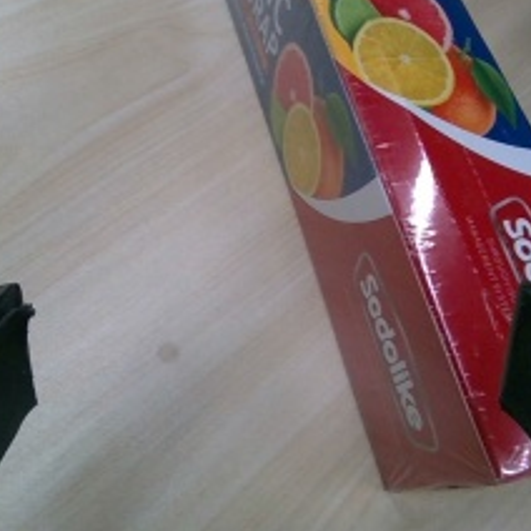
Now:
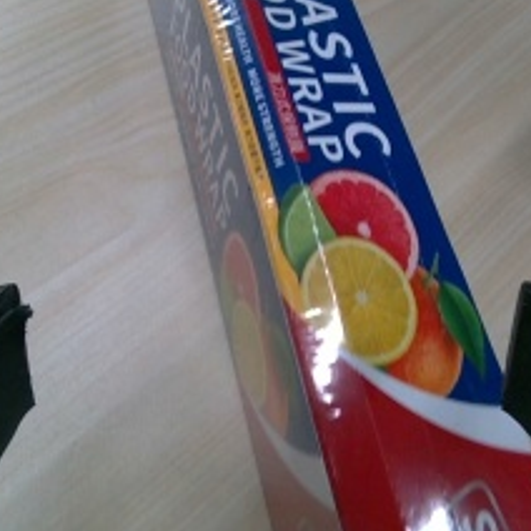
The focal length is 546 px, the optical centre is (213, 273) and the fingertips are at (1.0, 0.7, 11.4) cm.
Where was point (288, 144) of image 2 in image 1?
out of view
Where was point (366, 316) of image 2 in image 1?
[410, 72]
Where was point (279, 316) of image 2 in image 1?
[334, 82]
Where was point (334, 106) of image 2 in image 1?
out of view
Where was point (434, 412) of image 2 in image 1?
[475, 145]
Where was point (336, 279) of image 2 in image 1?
[383, 44]
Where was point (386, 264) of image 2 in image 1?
[425, 39]
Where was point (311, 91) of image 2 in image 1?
out of view
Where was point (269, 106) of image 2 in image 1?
out of view
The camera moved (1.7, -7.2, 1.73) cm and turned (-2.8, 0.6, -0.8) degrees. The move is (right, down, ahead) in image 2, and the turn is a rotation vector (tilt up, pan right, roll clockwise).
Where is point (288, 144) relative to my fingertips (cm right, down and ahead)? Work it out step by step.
In image 1: out of view, so can't triangulate
Estimated depth ~ 14.2 cm
Right of the camera = (x - centre x) * depth / focal length = (288 - 213) * 14.2 / 546 = 2.0 cm
Down from the camera = (y - centre y) * depth / focal length = (144 - 273) * 14.2 / 546 = -3.4 cm
Offset = (right, down, depth) - fingertips = (2.0, -3.4, 14.2) - (1.0, 0.7, 11.4) = (1.0, -4.1, 2.8) cm
If I closed now, would that point be between the fingertips? no
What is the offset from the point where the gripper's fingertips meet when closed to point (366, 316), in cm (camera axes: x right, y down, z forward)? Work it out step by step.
In image 1: (410, 72)
Lens distortion: small
Without the rotation = (410, 72) rotated by (2.8, -0.6, 0.8) degrees = (410, 45)
Parallax in y = 45 - 316 = -271 px
Pixels from centre = 45 - 273 = -228 px
Depth = (focal length * move down - pixels from centre * move ahead) / parallax = (546 * (-7.2) - (-228) * 1.73) / (-271) = (-3931.2 - (-394.44)) / (-271) = -3536.76 / (-271) = 13.1 cm
Right of the camera = (x - centre x) * depth / focal length = (366 - 213) * 13.1 / 546 = 3.7 cm
Down from the camera = (y - centre y) * depth / focal length = (316 - 273) * 13.1 / 546 = 1.0 cm
Offset = (right, down, depth) - fingertips = (3.7, 1.0, 13.1) - (1.0, 0.7, 11.4) = (2.7, 0.3, 1.7) cm
If I closed now, would that point be between the fingertips? no
